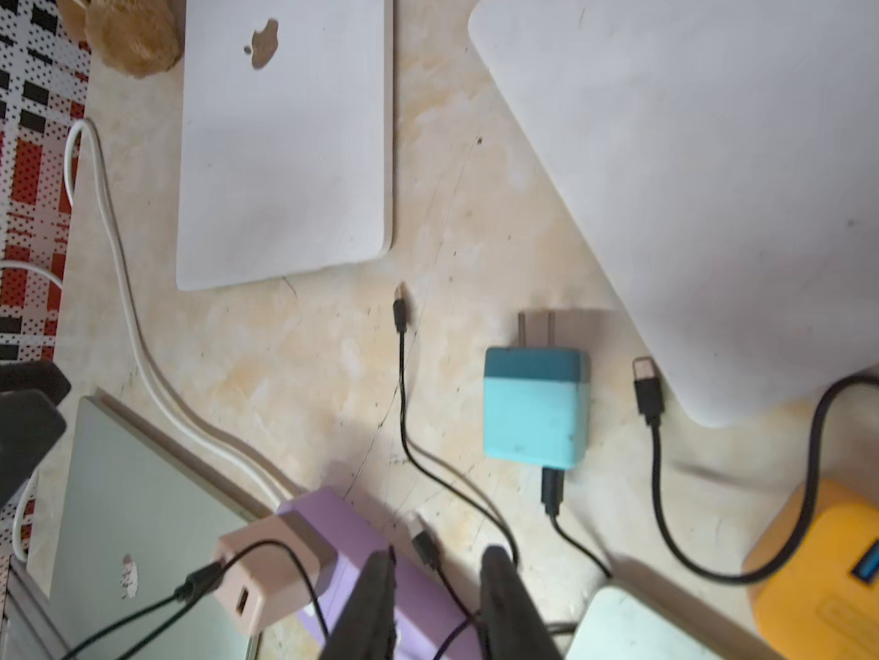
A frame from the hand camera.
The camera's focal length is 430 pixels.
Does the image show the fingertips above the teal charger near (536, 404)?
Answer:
No.
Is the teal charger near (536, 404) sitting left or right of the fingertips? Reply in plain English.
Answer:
Right, that's it.
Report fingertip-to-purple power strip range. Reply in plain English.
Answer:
6.0 inches away.
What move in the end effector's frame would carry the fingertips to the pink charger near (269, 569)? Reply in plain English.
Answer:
You'd move 2.9 inches to the left, 3.2 inches down and 2.6 inches forward.
